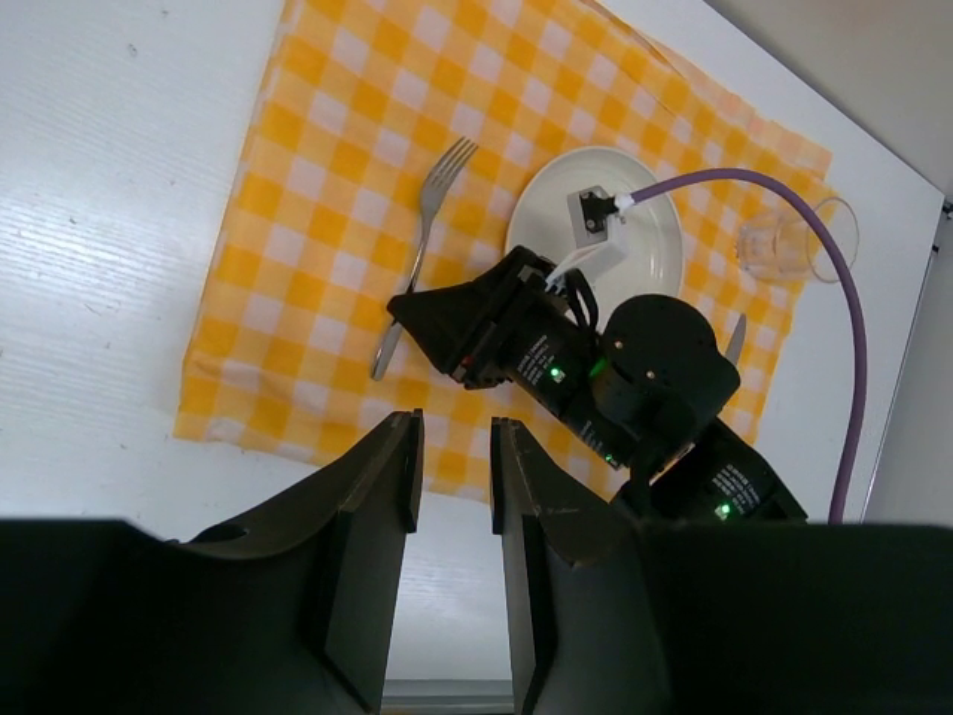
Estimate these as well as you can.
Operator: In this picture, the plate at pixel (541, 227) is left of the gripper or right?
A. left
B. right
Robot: B.
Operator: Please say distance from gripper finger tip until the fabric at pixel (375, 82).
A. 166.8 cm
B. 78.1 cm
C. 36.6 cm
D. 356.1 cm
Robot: C.
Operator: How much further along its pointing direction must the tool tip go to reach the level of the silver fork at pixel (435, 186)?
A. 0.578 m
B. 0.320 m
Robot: B.
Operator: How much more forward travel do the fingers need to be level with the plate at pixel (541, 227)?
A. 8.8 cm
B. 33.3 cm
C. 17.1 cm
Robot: B.
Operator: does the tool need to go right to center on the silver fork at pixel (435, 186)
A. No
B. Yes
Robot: A.
